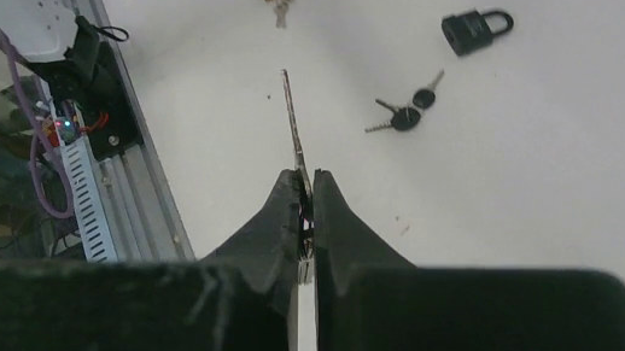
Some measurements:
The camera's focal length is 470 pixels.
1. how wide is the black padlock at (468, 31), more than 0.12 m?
No.
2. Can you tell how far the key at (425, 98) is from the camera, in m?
0.597 m.
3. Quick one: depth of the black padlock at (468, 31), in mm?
606 mm.
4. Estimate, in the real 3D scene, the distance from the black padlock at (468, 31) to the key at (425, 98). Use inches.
4.1 in.
